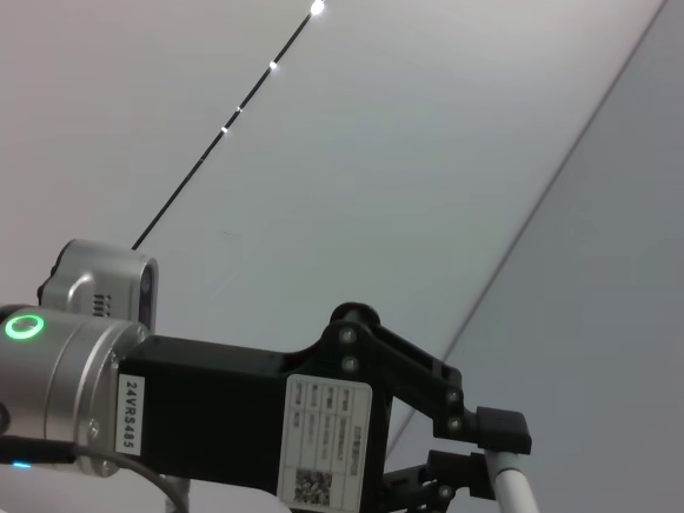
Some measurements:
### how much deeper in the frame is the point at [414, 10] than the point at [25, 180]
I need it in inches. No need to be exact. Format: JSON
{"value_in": 5}

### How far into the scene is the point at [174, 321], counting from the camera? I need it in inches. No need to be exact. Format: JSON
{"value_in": 29}

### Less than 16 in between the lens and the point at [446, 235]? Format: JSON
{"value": false}

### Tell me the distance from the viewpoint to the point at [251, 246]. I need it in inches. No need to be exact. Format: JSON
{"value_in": 30}

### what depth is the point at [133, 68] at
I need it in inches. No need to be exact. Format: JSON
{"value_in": 28}

